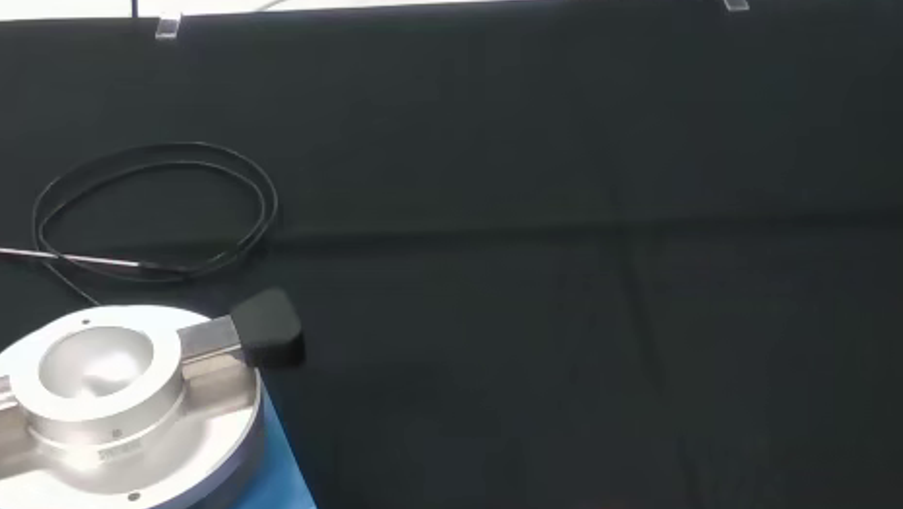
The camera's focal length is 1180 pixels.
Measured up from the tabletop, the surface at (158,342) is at 0.115 m.
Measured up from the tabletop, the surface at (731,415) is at 0.000 m.
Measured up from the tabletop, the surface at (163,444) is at 0.093 m.
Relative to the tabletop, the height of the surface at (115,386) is 0.106 m.
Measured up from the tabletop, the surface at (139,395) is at 0.114 m.
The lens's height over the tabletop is 0.493 m.
